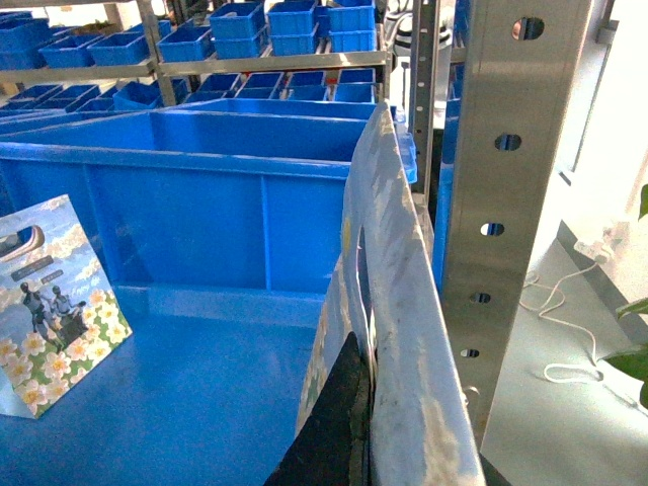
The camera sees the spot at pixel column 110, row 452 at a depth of 30.3 centimetres.
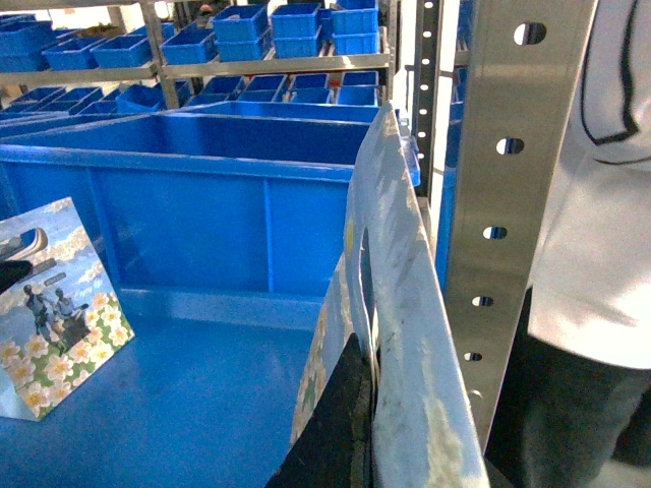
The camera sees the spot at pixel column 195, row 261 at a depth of 44.7 centimetres.
